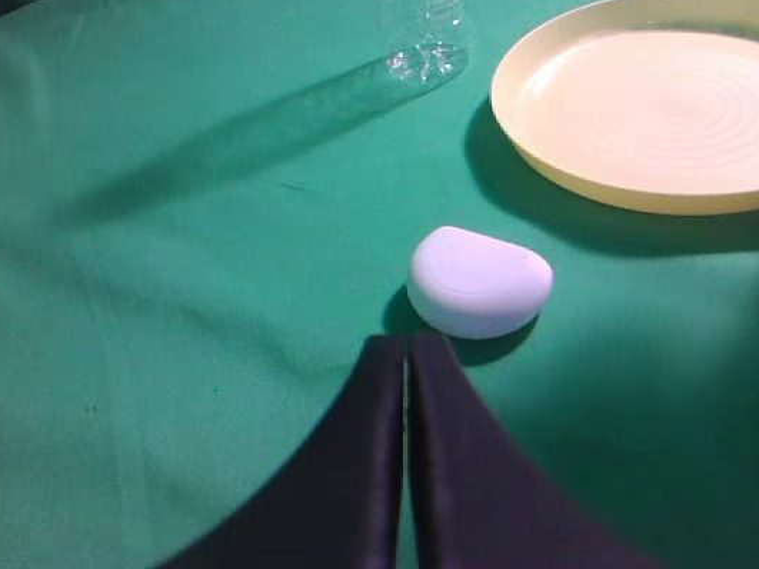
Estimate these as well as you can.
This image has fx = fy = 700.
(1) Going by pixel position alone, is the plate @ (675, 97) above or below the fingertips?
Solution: The plate @ (675, 97) appears above the fingertips in the camera image.
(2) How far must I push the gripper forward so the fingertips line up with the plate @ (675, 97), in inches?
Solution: 10.2 in in the pointing direction.
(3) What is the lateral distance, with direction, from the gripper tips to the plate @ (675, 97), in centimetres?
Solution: Maybe 14.0 cm to the right.
